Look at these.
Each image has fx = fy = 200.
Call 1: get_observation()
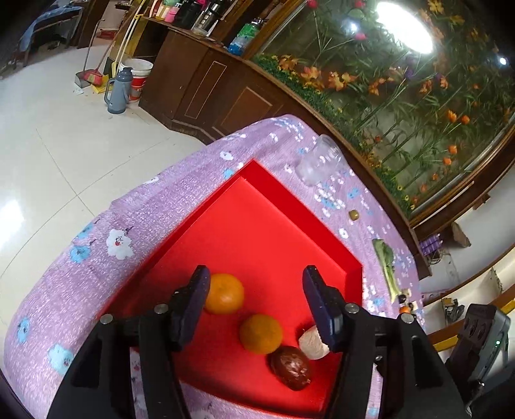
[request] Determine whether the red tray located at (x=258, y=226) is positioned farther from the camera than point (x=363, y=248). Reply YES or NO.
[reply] NO
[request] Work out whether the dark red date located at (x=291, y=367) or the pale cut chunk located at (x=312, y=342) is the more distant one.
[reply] pale cut chunk
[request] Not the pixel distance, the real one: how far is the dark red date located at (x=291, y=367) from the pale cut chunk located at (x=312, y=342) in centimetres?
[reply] 4.1
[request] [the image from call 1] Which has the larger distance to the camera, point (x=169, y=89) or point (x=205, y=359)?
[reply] point (x=169, y=89)
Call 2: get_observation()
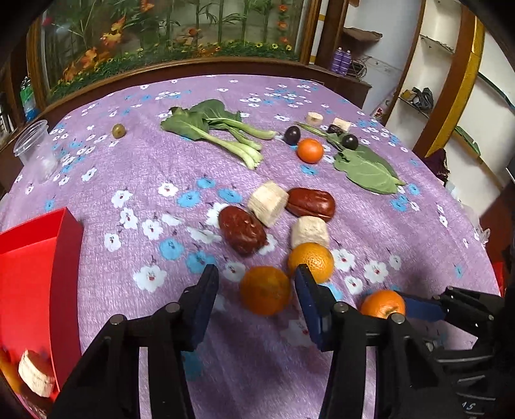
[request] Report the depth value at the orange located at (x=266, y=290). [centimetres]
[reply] 11.2
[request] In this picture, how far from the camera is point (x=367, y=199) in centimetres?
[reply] 21.0
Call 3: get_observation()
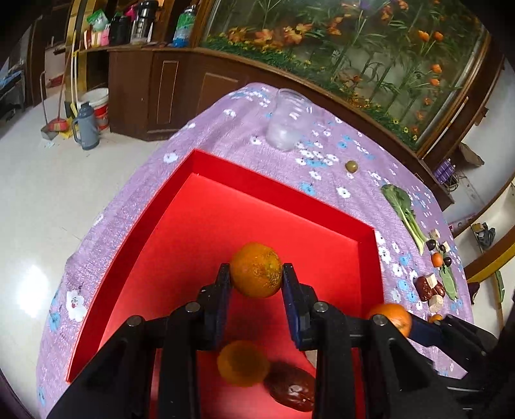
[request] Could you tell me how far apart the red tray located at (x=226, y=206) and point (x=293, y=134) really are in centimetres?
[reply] 17.5
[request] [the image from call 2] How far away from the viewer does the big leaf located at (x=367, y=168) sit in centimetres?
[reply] 24.1
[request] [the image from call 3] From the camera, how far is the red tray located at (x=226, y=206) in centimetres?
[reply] 20.2
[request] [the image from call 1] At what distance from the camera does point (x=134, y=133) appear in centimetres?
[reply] 112.4
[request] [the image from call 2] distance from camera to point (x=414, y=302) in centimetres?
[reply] 10.8
